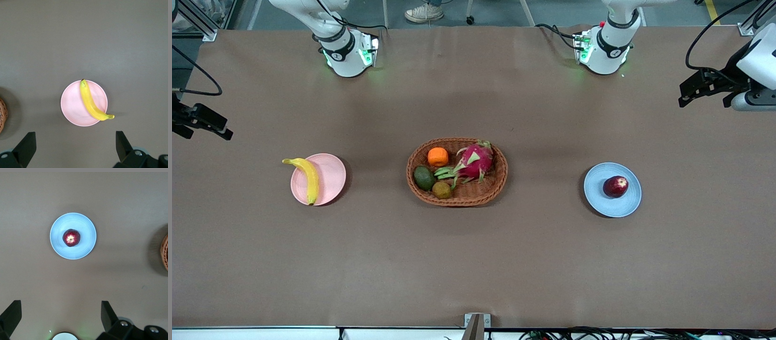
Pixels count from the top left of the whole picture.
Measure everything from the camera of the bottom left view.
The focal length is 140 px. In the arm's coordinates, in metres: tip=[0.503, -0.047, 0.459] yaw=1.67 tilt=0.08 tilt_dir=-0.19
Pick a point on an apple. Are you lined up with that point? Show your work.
Apple: pixel (71, 237)
Where the gripper would land: (69, 254)
Offset right in the picture: about 0.012 m
Offset up in the picture: about 0.075 m
Picture right, in the arm's axes = (cos(yaw), sin(yaw)) = (cos(1.67), sin(1.67)) = (-0.099, 0.995)
Picture up, in the arm's axes = (-sin(yaw), cos(yaw)) = (-0.995, -0.099)
Move = offset right * picture right + offset up * picture up = 0.012 * (-0.099, 0.995) + 0.075 * (-0.995, -0.099) = (-0.076, 0.005) m
Target = tip + move = (0.503, -0.047) + (-0.076, 0.005) = (0.427, -0.042) m
Length of the move = sqrt((-0.076)^2 + 0.005^2) = 0.076 m
Lined up (within 0.02 m)? 0.076 >= 0.02, so no
